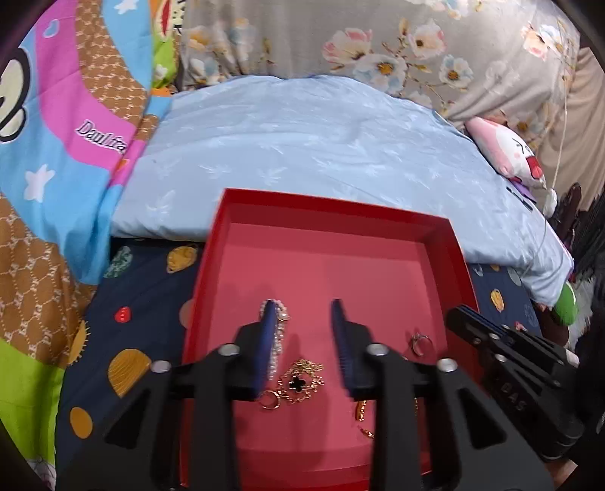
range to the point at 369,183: 335 millimeters
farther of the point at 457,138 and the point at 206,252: the point at 457,138
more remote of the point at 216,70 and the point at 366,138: the point at 216,70
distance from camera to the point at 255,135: 386 millimeters
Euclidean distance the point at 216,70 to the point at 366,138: 728 millimeters
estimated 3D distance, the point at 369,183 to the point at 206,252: 264 millimeters
